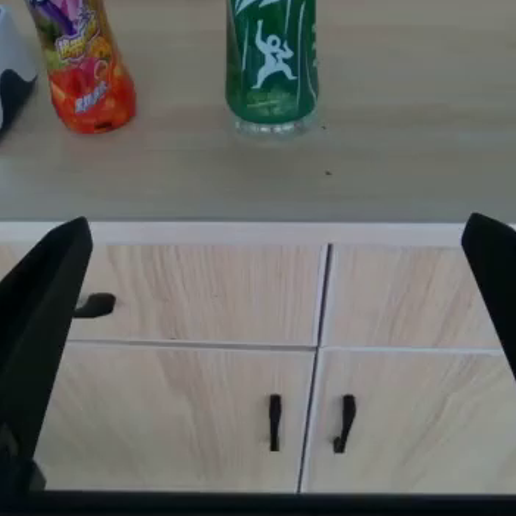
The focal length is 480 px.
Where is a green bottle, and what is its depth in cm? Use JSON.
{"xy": [271, 11], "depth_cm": 28.6}
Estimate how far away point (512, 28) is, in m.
0.452
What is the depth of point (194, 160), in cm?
35.7
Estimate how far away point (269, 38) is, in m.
0.299
